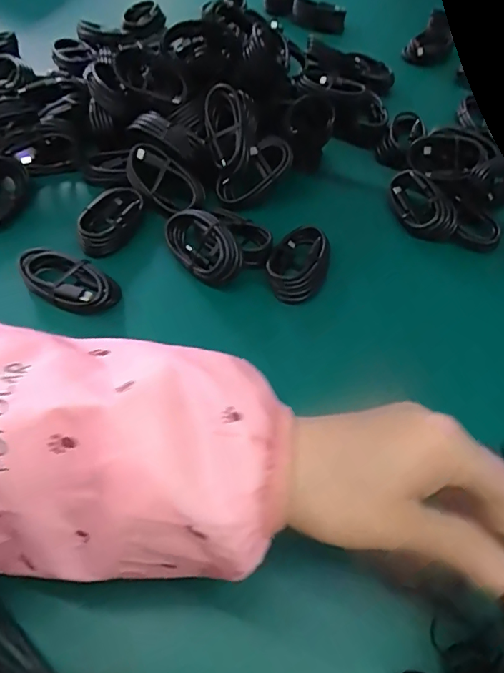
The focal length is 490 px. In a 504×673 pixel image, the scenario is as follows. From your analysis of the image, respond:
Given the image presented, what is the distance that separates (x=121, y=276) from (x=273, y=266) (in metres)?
0.123

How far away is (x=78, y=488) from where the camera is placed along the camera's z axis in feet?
0.647

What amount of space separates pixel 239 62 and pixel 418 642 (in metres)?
0.478

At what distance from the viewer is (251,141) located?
44.0cm

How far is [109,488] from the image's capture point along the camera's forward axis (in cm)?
19.1

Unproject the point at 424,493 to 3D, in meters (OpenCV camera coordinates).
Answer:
(0.074, 0.067, 0.209)

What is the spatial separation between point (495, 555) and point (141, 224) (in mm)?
352

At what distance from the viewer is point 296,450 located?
20.3cm

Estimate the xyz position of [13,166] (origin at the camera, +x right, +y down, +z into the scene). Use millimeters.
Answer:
(-213, -152, 445)

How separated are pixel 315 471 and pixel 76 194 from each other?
0.375m

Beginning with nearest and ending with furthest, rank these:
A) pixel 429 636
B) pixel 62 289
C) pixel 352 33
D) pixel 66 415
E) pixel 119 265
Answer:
pixel 66 415 → pixel 429 636 → pixel 62 289 → pixel 119 265 → pixel 352 33

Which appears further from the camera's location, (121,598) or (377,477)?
(121,598)

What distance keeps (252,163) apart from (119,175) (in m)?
0.123

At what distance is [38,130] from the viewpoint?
445 millimetres

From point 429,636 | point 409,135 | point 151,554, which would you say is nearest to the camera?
point 151,554

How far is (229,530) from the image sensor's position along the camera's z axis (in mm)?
181

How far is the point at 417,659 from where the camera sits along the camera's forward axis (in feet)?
0.830

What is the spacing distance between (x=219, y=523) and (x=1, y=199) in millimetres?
370

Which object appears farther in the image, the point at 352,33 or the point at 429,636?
the point at 352,33

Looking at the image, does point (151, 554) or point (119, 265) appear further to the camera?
point (119, 265)

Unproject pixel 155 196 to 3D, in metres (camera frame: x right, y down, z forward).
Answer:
(-0.085, -0.123, 0.433)

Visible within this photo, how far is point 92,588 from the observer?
0.875ft

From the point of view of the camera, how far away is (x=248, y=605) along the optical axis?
0.266 m
